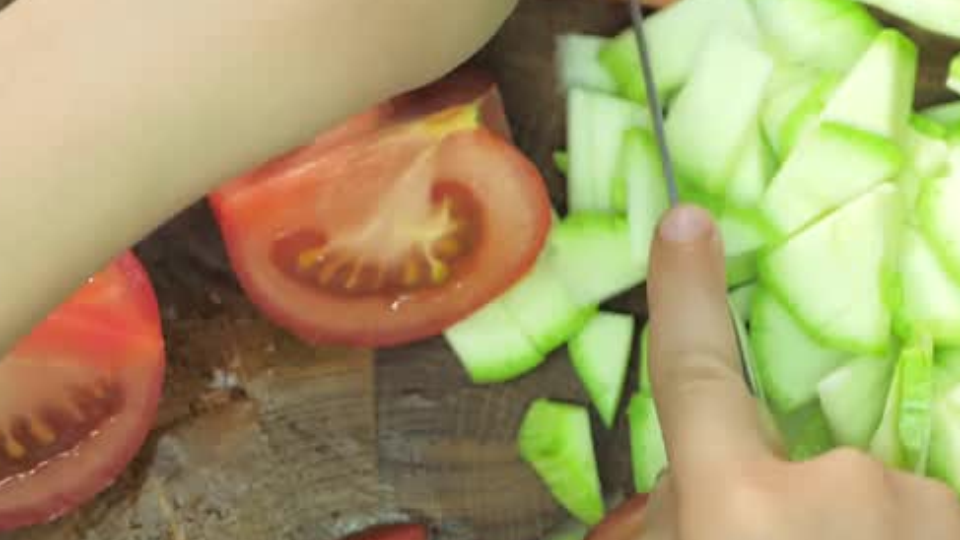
### What's the camera's distance to the sliced tomato seen at x=389, y=219?
45.7 cm.

### What width must the gripper clear to close on the sliced tomato seen at x=389, y=219?
6.5 cm.

